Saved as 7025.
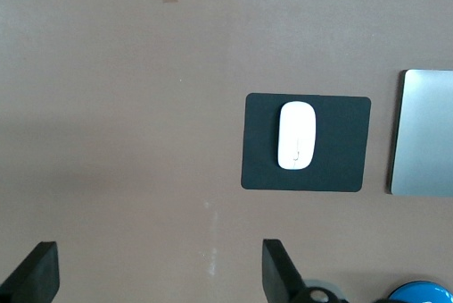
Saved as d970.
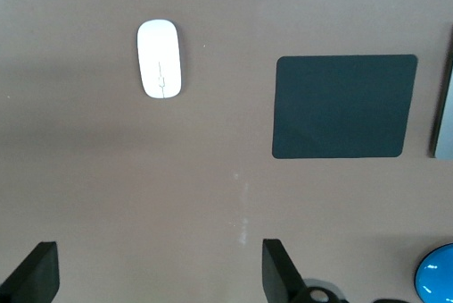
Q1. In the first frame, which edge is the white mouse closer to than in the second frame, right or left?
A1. right

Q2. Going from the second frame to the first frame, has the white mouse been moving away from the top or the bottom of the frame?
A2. the top

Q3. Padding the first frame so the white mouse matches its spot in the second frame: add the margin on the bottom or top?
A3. bottom

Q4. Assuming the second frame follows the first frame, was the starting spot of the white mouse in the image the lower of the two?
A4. yes

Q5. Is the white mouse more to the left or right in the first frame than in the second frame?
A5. right

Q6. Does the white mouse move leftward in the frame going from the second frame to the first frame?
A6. no

